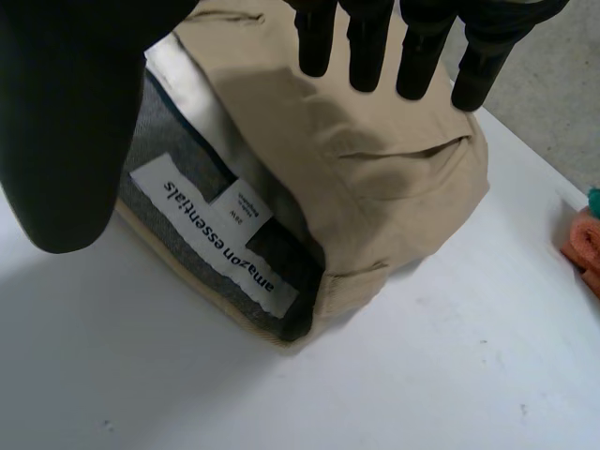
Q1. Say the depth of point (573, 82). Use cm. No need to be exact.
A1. 58 cm

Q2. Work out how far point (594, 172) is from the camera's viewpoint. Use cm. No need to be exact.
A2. 61 cm

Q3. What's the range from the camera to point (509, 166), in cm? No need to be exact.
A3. 47 cm

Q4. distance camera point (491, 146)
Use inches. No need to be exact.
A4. 19 in

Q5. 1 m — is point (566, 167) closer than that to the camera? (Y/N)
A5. Y

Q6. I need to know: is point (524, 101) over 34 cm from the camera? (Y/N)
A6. Y

